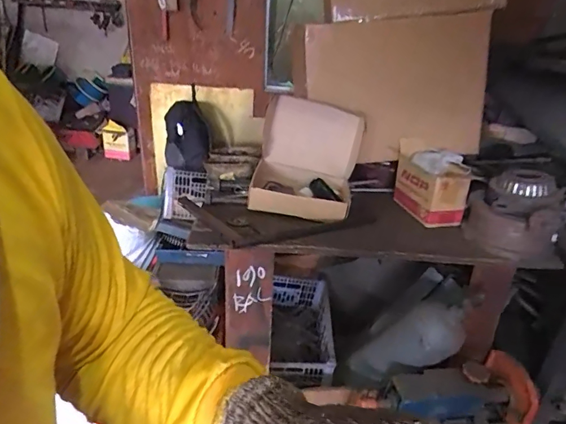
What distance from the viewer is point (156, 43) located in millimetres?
1816

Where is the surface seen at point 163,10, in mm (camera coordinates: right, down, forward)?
(-495, -836, 1764)

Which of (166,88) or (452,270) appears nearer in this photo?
(452,270)

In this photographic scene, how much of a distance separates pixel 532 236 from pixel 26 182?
1121 mm

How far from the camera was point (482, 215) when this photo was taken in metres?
1.092

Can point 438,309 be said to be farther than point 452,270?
No

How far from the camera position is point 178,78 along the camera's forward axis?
1.938 m

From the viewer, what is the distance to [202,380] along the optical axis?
251mm

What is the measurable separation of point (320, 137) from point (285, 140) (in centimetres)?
10.8

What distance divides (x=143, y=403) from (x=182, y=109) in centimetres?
149.4

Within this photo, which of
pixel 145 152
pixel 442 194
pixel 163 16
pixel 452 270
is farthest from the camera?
pixel 145 152

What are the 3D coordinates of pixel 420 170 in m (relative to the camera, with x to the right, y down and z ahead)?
(0.395, -0.119, 1.218)

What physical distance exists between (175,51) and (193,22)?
0.155 meters

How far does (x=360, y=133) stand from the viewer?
122.2 cm

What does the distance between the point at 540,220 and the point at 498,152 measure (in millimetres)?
788

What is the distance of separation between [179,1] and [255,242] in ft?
4.126

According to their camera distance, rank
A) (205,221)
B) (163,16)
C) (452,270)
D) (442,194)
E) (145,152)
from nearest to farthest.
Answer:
(205,221) → (442,194) → (452,270) → (163,16) → (145,152)

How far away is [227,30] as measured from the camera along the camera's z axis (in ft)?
5.808

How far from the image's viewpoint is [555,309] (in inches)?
54.49

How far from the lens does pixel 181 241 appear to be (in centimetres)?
159.7

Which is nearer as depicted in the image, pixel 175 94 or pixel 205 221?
pixel 205 221

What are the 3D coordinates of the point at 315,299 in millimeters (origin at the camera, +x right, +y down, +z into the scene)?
(125, 340, 1645)

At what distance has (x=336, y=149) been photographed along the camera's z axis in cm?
126.6
